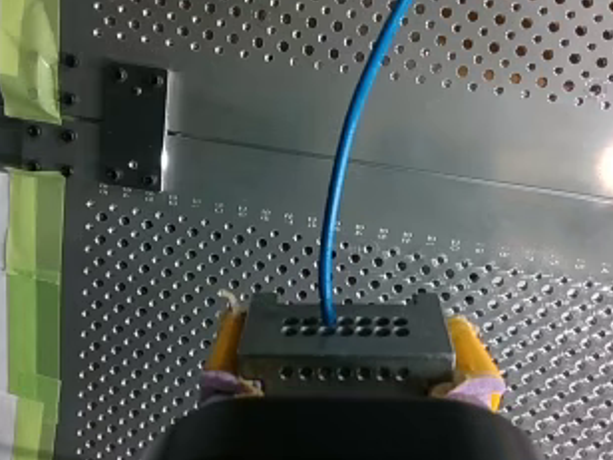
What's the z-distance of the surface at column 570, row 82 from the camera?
Approximately 45.0 cm.
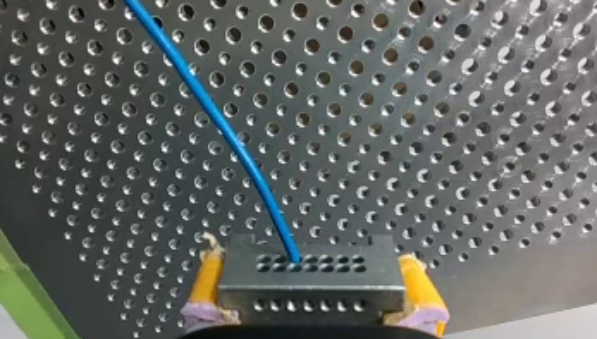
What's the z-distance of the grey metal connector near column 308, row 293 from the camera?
Approximately 11.0 cm.
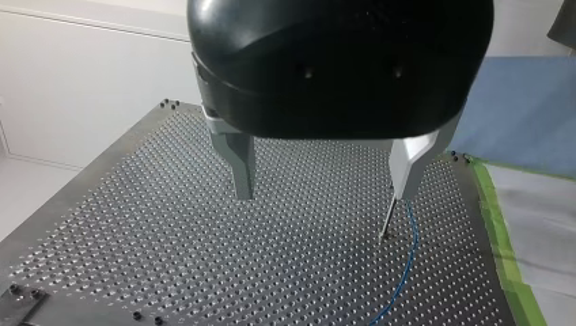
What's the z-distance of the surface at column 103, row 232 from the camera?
Approximately 67.3 cm.
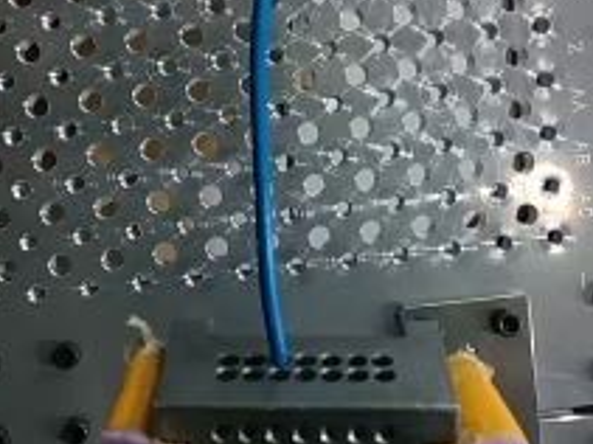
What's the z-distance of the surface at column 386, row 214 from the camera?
Approximately 32.4 cm.
